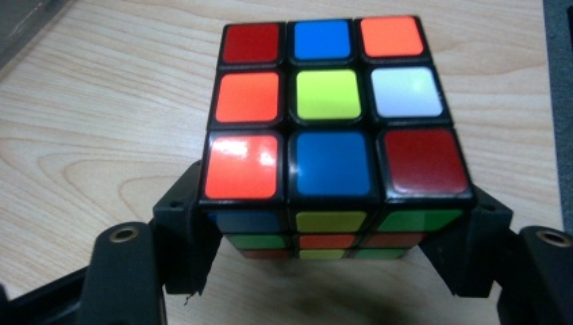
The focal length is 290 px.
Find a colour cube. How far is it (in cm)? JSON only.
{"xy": [335, 176], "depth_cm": 5.8}
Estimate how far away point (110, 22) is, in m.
0.178
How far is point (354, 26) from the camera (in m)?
0.077
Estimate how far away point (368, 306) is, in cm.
9.9
